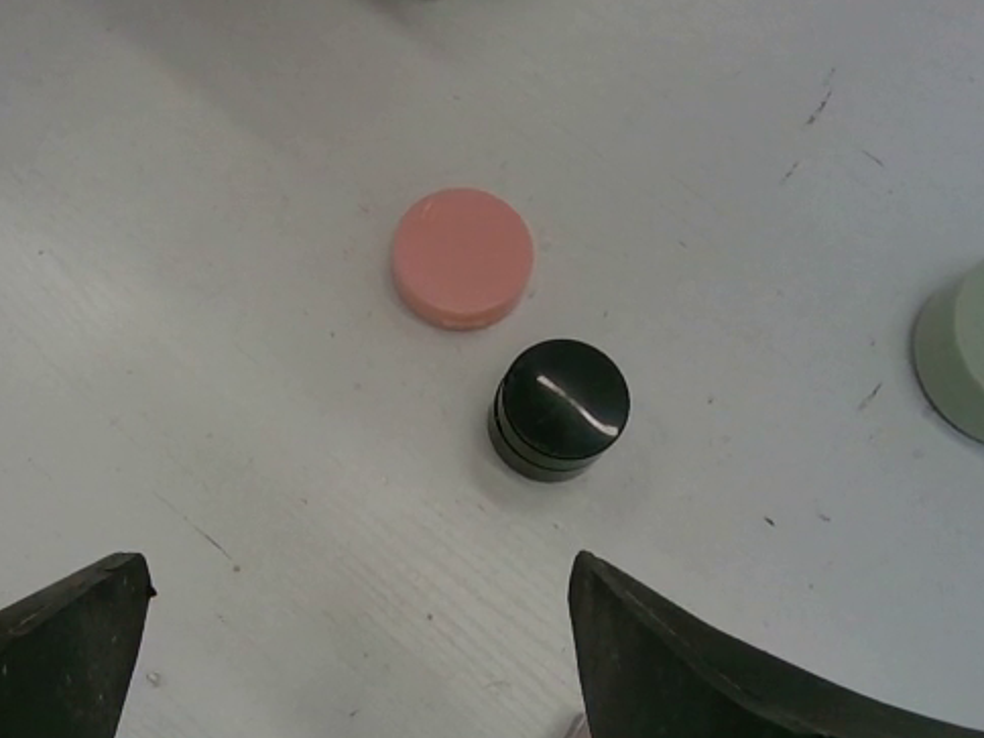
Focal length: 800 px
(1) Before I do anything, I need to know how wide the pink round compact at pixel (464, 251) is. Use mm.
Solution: 54 millimetres
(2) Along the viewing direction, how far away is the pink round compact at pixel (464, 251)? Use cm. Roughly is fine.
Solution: 31 centimetres
